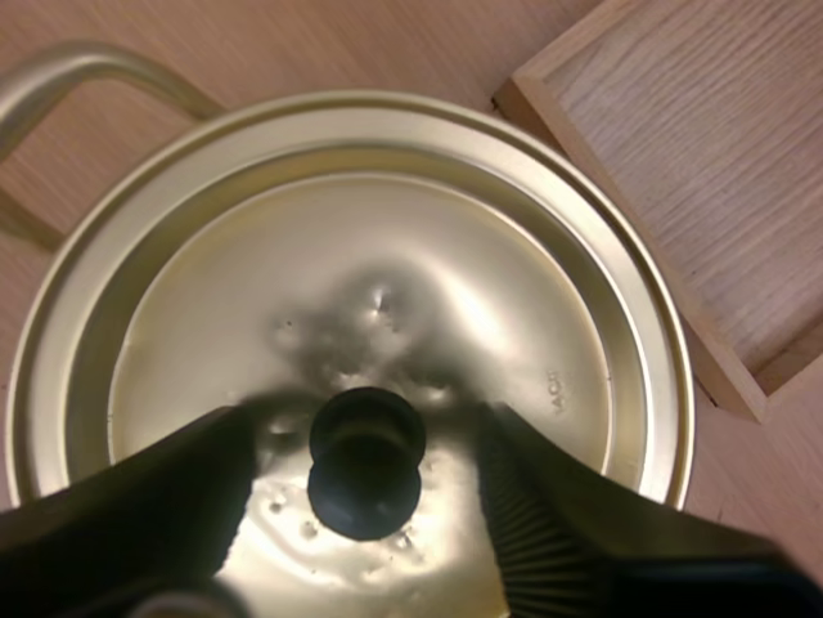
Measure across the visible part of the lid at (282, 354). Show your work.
Real span ≈ 16.4 cm
Edges: (19, 356), (684, 352)
Span in the image = sqrt((684 - 19)^2 + (356 - 352)^2) = 665 px
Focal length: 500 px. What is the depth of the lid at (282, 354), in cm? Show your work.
Distance from the camera = focal length * real span / span in the image = 500 * 16.4 / 665 = 12.3 cm
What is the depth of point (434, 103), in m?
0.12
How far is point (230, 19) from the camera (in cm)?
18.2
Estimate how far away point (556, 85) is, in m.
0.18
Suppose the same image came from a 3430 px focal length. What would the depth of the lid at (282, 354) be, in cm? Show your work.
Distance from the camera = focal length * real span / span in the image = 3430 * 16.4 / 665 = 84.6 cm
